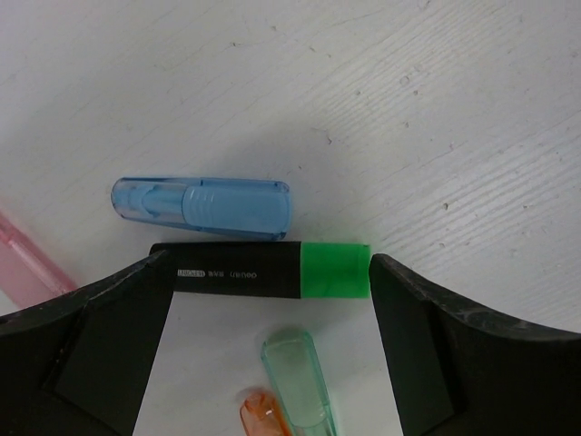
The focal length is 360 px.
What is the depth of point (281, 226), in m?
0.16
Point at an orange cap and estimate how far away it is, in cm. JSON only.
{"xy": [263, 413], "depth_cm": 18.6}
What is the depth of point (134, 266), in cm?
12.3
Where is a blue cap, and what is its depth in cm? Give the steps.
Location: (201, 207)
Edges: (111, 200), (290, 211)
Size in pixels = sqrt((290 - 111)^2 + (211 - 200)^2) = 179 px
Physical size ≈ 8.4 cm
Distance = focal length * physical size / size in pixels = 360 * 8.4 / 179 = 16.9 cm
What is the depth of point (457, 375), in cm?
7.4
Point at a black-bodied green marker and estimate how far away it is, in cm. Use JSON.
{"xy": [271, 271], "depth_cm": 16.2}
